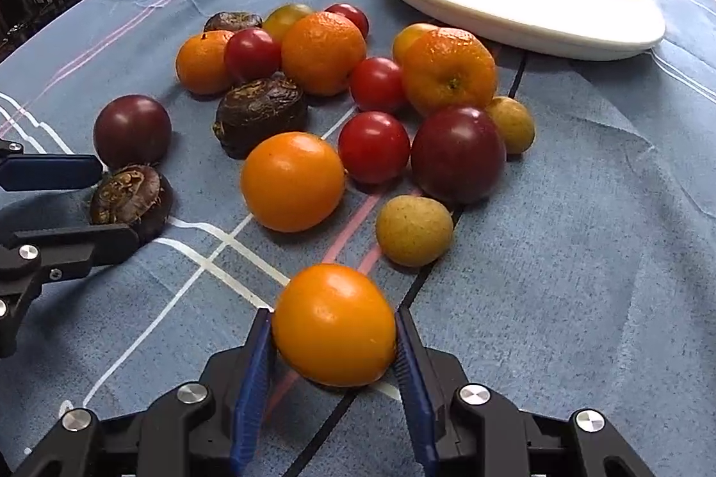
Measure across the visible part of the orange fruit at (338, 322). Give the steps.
True size ≈ 3.5 cm
Opposite edges: (317, 384), (356, 270)
Size in pixels = √((356 - 317)² + (384 - 270)²) = 120 px
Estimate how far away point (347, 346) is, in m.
0.102
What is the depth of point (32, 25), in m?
2.176
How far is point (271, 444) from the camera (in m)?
0.106
